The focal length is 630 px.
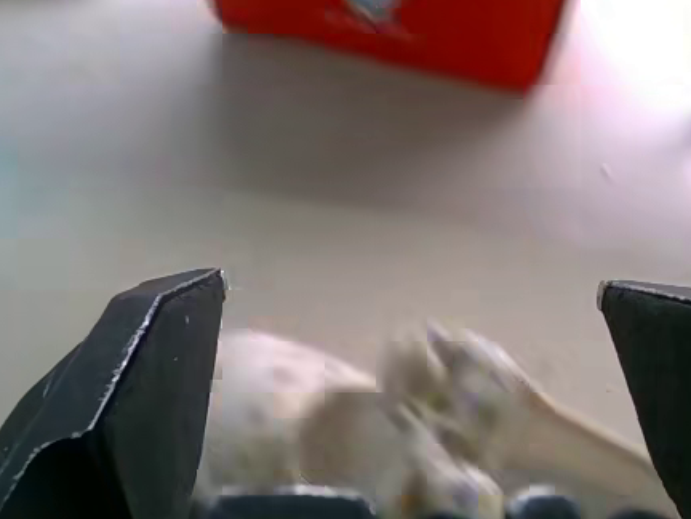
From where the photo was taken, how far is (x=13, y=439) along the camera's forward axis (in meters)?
0.059

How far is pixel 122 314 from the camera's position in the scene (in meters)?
0.074

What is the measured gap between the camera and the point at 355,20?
0.345 meters

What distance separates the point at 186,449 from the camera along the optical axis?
78 mm

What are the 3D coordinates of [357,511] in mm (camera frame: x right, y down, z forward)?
(1, 24, 59)

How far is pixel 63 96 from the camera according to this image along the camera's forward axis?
1.102 ft

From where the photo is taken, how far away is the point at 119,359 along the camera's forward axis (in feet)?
0.216

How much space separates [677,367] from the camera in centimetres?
7.8

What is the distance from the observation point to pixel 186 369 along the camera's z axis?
3.17 inches

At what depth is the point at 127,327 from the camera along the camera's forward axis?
7.1 cm
